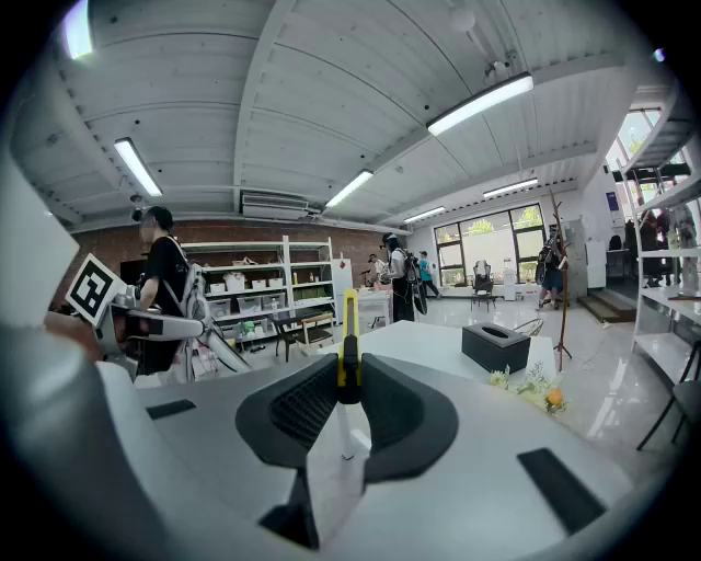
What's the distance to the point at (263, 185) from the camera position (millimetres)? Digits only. 2662
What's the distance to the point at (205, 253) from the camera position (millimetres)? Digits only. 2741
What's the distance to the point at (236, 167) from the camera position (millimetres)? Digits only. 1786
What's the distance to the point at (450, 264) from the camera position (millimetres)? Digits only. 5042
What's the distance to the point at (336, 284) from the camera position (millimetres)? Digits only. 3693
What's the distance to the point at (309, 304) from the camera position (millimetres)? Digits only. 3324
